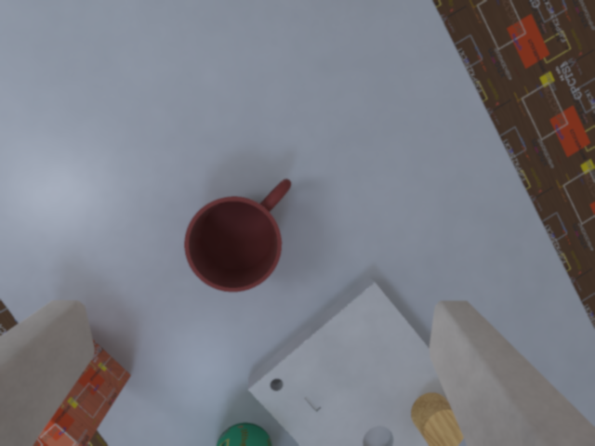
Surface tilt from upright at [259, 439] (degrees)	4
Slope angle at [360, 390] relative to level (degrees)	0
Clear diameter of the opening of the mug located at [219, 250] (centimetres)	7.6
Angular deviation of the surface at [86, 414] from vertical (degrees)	0
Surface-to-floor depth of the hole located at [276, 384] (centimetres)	1.6
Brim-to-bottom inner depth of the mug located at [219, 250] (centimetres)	6.7
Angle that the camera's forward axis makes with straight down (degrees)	8
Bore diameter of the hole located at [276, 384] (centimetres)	1.3
